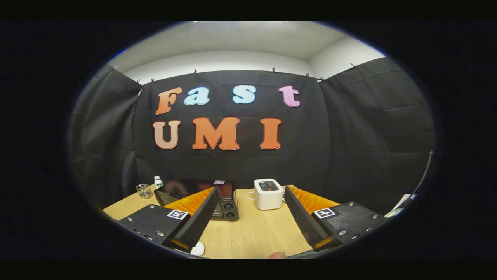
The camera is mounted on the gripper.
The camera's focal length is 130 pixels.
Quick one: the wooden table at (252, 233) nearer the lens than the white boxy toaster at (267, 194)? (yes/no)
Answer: Yes
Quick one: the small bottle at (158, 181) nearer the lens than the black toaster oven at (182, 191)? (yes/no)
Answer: No
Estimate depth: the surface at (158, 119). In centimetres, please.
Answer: 93.2 centimetres
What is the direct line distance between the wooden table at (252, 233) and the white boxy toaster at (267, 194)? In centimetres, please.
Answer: 26.8 centimetres
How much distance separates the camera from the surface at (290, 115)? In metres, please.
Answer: 1.072 metres
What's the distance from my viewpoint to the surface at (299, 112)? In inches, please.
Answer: 42.8 inches
